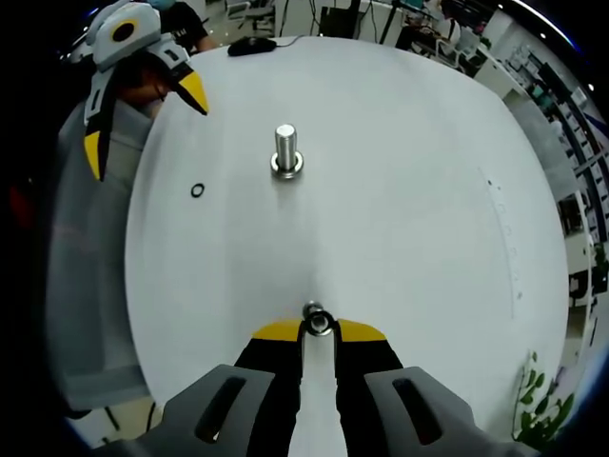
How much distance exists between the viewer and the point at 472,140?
281mm

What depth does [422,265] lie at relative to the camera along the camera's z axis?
0.20 meters

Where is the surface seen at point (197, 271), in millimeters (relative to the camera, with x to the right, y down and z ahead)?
(-119, 40, 184)

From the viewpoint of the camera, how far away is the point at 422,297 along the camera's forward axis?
0.20 m

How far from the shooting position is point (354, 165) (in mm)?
230

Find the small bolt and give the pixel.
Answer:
(315, 315)

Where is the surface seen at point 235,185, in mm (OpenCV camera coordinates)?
(-86, -54, 212)

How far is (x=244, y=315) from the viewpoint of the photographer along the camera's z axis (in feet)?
0.58

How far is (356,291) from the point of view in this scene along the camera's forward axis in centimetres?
19.2

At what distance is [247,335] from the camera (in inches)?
6.80

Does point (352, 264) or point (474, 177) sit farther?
point (474, 177)

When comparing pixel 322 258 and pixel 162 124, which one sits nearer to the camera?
pixel 322 258

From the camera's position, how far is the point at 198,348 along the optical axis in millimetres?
163

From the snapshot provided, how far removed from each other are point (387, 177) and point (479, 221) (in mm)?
169

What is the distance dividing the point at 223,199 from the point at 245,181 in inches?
1.26

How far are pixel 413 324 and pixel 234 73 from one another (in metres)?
0.48

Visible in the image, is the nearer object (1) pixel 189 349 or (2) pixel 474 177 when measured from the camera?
(1) pixel 189 349

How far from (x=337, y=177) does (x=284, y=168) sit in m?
0.06
